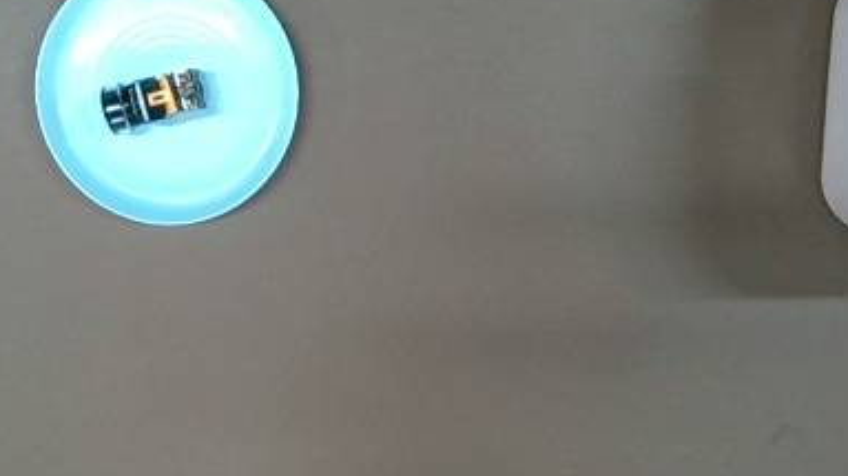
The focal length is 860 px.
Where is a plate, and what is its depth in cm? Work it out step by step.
Position in the image: (182, 176)
Endpoints: (36, 90), (300, 90)
Apparent span = 300 - 36 = 264 px
Physical span ≈ 18.6 cm
Depth = focal length * physical span / apparent span = 860 * 18.6 / 264 = 60.6 cm
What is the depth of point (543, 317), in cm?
63.9
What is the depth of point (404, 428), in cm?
65.9
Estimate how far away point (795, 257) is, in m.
0.625
